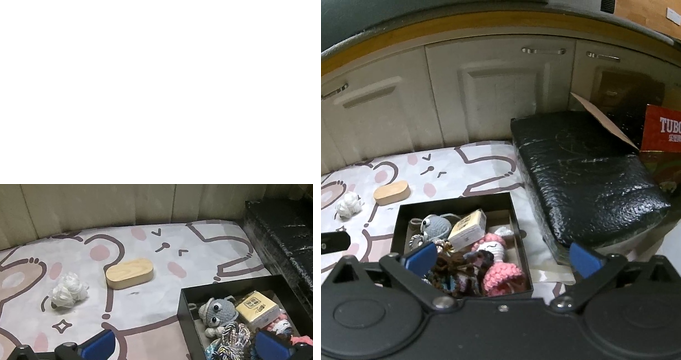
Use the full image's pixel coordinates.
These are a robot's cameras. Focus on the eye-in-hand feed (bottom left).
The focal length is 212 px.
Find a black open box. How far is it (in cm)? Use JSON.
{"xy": [185, 313], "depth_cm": 30.1}
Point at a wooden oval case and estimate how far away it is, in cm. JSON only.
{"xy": [130, 272], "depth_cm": 37.9}
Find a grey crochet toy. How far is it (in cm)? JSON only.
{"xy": [218, 310], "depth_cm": 31.0}
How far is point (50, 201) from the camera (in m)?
0.376
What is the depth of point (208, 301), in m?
0.329
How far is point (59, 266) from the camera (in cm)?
39.4
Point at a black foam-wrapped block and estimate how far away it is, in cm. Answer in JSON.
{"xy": [309, 255], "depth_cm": 39.1}
